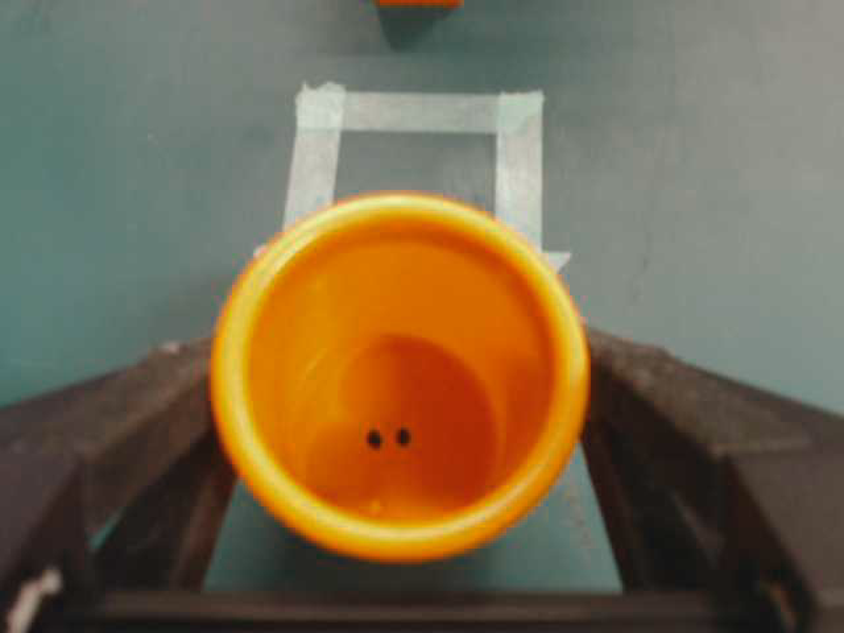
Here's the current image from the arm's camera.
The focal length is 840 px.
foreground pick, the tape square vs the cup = The cup
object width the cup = 5.4 centimeters
